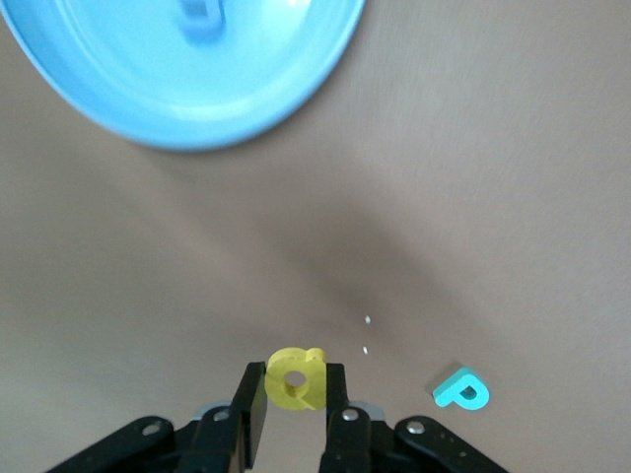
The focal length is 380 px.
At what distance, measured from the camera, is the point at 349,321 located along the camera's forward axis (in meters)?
0.246

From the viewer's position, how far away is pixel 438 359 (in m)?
0.246

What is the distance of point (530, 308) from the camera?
230 mm

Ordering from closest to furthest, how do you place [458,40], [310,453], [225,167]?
[458,40] < [225,167] < [310,453]

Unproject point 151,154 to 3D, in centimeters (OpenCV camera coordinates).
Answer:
(-10.2, -5.3, 23.1)

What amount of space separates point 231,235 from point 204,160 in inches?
1.89

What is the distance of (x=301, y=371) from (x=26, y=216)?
0.223 meters

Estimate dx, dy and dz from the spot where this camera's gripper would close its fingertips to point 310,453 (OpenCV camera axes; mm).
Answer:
(4, 93, 112)

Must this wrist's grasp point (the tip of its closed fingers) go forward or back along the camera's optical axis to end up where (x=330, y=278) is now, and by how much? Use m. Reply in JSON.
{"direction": "forward", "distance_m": 0.075}

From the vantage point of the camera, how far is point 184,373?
27.0 centimetres

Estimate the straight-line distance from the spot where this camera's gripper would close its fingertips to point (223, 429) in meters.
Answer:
0.057

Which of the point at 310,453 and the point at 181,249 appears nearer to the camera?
the point at 181,249

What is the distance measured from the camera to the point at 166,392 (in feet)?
0.906

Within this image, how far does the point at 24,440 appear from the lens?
303 mm

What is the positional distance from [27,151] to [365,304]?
235 mm

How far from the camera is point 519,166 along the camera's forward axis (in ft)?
0.690

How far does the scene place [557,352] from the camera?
236mm

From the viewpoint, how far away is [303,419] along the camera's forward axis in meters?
0.269

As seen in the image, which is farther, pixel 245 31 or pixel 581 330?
pixel 581 330

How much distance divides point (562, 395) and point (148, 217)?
28.8 cm

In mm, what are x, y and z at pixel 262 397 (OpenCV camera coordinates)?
(-22, 63, 154)

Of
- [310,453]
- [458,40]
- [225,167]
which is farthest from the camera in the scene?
[310,453]

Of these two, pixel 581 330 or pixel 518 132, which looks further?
pixel 581 330

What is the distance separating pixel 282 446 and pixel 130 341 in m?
0.133

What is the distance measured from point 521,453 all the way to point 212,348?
222mm

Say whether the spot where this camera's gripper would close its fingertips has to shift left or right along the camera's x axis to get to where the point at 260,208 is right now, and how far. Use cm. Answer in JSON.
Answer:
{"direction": "left", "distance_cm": 2.5}

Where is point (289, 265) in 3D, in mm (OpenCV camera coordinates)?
(-18, 16, 240)
